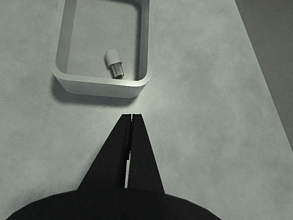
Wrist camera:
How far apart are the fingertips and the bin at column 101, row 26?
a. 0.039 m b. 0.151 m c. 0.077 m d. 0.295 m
b
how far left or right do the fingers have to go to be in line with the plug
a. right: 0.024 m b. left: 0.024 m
b
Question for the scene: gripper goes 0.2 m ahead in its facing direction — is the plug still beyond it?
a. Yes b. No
b
